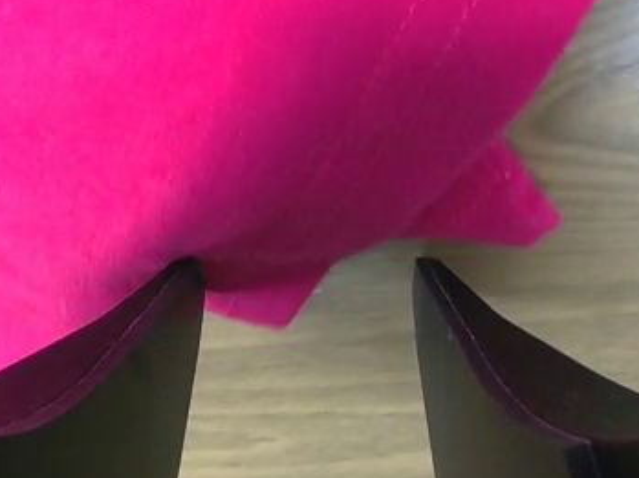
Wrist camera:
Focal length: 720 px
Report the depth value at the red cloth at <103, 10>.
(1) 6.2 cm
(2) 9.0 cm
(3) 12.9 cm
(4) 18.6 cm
(3) 12.9 cm
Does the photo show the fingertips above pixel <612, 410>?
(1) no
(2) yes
(2) yes
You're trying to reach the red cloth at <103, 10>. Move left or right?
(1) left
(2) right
(1) left
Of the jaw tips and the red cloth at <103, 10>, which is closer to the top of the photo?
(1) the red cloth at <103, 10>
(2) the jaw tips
(1) the red cloth at <103, 10>
